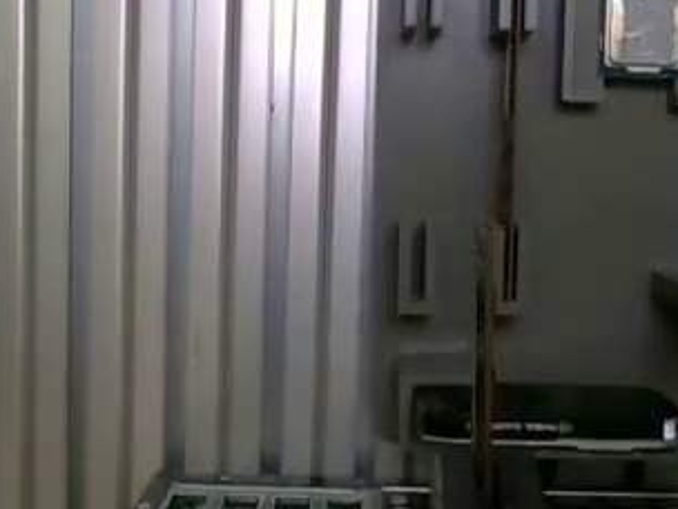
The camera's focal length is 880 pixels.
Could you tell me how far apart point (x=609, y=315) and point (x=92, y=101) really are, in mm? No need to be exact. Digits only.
228
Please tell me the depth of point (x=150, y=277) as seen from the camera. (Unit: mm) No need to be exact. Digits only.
370
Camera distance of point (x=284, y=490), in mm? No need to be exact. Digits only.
364
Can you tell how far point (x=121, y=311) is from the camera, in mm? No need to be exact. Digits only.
372
